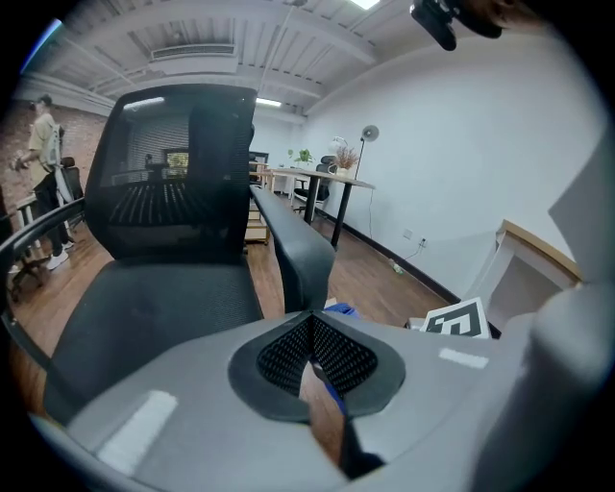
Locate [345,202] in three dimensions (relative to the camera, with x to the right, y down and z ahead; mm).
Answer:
(391, -411, 1471)

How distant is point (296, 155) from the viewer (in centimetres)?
395.0

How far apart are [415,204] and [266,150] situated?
14.354 feet

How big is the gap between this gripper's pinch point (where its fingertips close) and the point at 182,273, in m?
0.399

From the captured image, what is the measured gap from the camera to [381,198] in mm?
1695

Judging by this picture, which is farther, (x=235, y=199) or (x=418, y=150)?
(x=418, y=150)

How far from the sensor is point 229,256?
1.336 feet

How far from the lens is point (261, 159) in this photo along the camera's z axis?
13.512 feet

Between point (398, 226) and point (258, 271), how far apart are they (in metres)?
1.537

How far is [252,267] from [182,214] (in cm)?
81.6

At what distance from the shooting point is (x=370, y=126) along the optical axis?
37.22 inches

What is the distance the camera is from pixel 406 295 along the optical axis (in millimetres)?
1067

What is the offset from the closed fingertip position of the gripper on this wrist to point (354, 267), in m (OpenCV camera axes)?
(0.433, 0.198, 1.238)

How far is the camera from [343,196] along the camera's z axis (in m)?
1.464

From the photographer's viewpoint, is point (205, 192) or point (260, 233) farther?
point (260, 233)

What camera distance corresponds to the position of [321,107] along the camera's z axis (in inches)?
106.29

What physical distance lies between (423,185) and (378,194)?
0.595 meters

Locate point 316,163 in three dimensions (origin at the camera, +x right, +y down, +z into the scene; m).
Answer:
(0.195, -1.769, 3.085)

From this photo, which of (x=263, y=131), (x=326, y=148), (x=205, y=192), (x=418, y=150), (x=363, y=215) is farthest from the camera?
(x=263, y=131)

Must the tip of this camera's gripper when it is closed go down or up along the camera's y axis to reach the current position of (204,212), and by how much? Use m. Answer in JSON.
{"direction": "up", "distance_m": 0.127}

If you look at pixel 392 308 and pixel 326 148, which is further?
pixel 326 148

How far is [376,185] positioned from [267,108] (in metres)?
3.829

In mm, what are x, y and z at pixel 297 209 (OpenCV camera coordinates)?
(-206, -628, 2771)

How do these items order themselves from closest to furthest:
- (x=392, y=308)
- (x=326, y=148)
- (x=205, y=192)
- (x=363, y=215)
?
1. (x=205, y=192)
2. (x=392, y=308)
3. (x=363, y=215)
4. (x=326, y=148)

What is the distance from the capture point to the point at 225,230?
36.5cm

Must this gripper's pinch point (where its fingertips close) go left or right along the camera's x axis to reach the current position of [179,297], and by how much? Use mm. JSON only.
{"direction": "left", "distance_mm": 318}

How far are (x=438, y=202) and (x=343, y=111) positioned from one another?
2.319 meters
